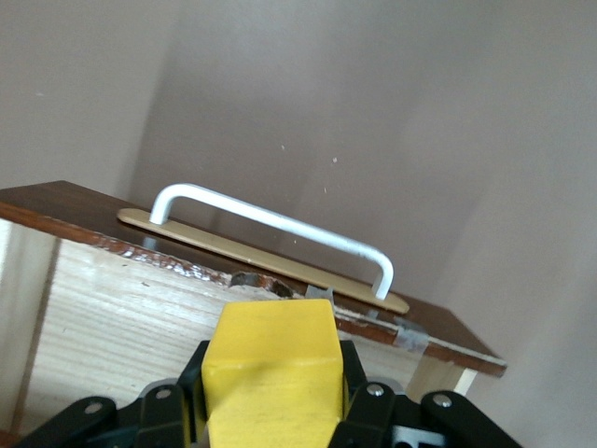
Q1. Distance from camera: which is greater, the yellow block at (270,359) or pixel (2,281)? Use a full sentence.
A1. Of the yellow block at (270,359) and pixel (2,281), the more remote from the camera is pixel (2,281).

Q2. Distance from camera: which is greater, the handle at (281,222) or pixel (237,148)? Use a full sentence.
A2. Of the handle at (281,222) and pixel (237,148), the more remote from the camera is pixel (237,148).

Q3. Distance from camera: which is greater, pixel (91,259) or pixel (564,427)? Use a full sentence.
A3. Of pixel (91,259) and pixel (564,427), the more remote from the camera is pixel (564,427).

